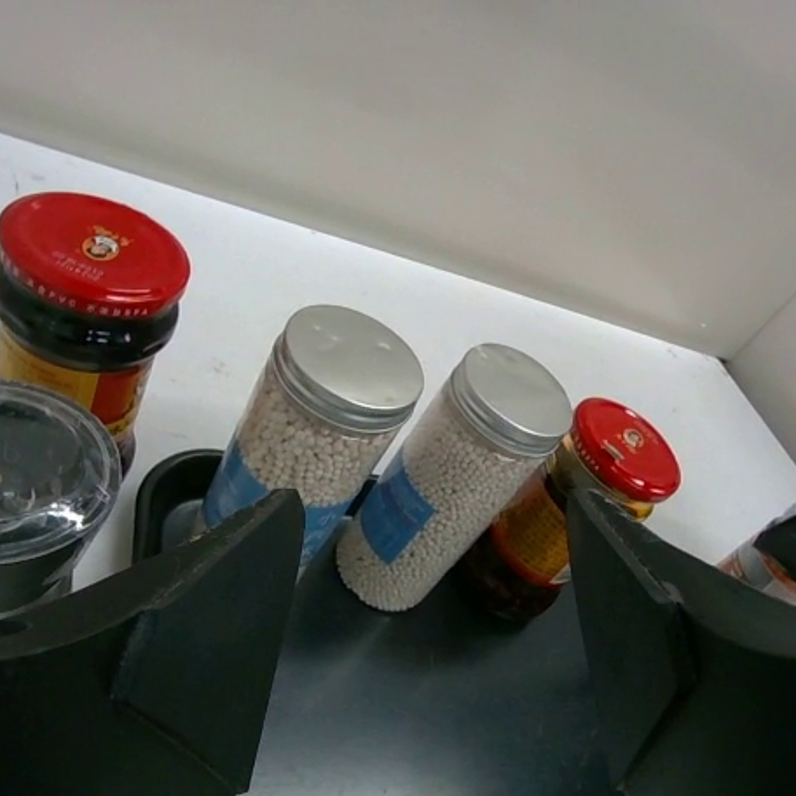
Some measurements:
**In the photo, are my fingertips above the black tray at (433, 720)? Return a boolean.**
True.

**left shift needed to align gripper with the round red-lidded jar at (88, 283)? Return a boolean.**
True

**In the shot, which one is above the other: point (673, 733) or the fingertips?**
In the shot, the fingertips are above point (673, 733).

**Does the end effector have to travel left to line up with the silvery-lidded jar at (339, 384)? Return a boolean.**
True

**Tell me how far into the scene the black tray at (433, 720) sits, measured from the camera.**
About 34.0 cm from the camera.

